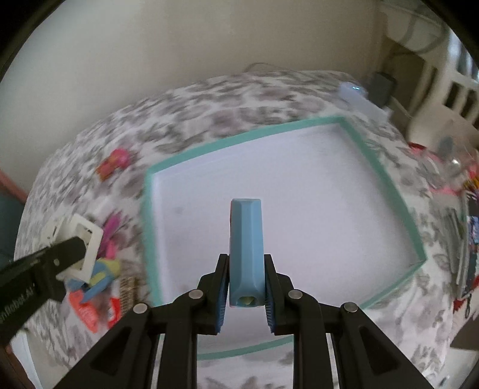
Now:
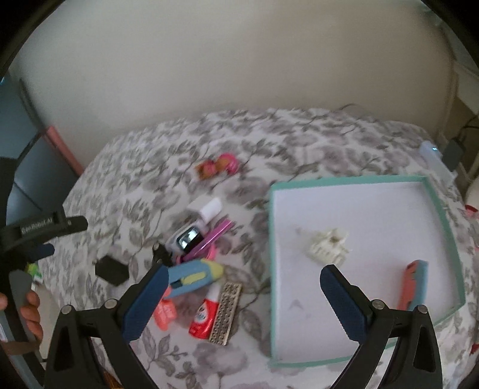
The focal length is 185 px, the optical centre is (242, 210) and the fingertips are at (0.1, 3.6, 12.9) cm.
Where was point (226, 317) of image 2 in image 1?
[127, 312]
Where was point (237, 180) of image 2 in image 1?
[129, 172]
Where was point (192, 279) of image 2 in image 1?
[96, 280]
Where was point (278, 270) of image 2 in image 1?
[161, 256]
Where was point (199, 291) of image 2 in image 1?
[107, 291]
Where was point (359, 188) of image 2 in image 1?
[248, 146]
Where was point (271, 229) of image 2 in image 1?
[147, 216]
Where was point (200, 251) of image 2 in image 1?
[98, 251]
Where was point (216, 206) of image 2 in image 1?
[108, 204]
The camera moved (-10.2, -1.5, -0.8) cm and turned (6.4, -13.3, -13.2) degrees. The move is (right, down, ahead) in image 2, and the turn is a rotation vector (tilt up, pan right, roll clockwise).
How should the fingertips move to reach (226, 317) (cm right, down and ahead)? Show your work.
Same point in image 1: (127, 312)
Lens distortion: too large to triangulate
Estimated depth ≈ 18.7 cm
Right of the camera ≈ -1.9 cm
Down from the camera ≈ 12.3 cm
From the fingertips = (right, down, depth) − fingertips = (-1.9, 12.3, 18.7) − (0.1, 3.6, 12.9) = (-2.0, 8.7, 5.8) cm
Between the fingers? no
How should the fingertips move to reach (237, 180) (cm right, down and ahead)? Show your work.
Same point in image 1: (129, 172)
Lens distortion: too large to triangulate
Estimated depth ≈ 31.9 cm
Right of the camera = (x − centre x) × depth ÷ focal length = (237 − 242) × 31.9 ÷ 185 = -0.9 cm
Down from the camera = (y − centre y) × depth ÷ focal length = (180 − 210) × 31.9 ÷ 185 = -5.2 cm
From the fingertips = (right, down, depth) − fingertips = (-0.9, -5.2, 31.9) − (0.1, 3.6, 12.9) = (-1.0, -8.8, 19.0) cm
Between the fingers? no
